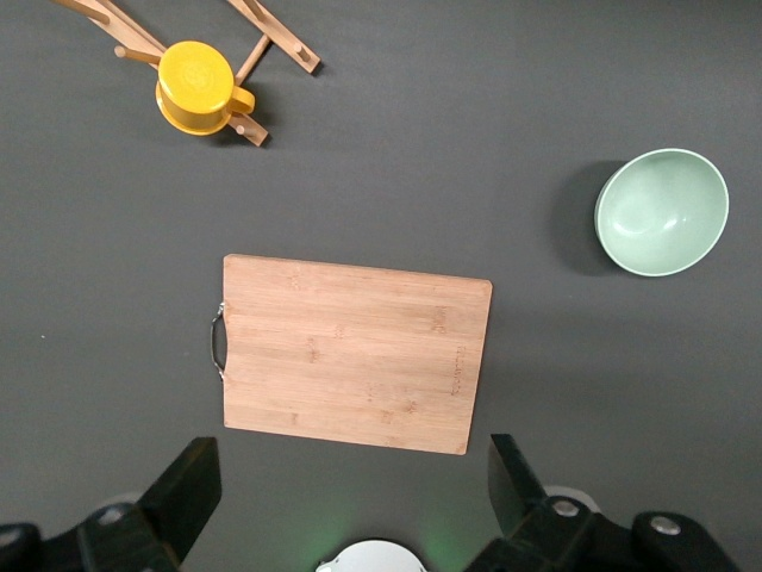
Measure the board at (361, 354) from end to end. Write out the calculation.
Actual span ≈ 32.4 cm
Edges: (227, 340), (479, 368)
Span in the image = sqrt((479 - 227)^2 + (368 - 340)^2) = 254 px
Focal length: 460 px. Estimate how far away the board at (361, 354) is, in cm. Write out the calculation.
Depth = focal length * actual span / span in the image = 460 * 32.4 / 254 = 58.7 cm
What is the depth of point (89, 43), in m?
0.525
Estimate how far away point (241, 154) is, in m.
0.546
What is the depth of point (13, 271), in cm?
59.7
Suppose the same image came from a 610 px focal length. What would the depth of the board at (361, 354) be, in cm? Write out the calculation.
Depth = focal length * actual span / span in the image = 610 * 32.4 / 254 = 77.8 cm
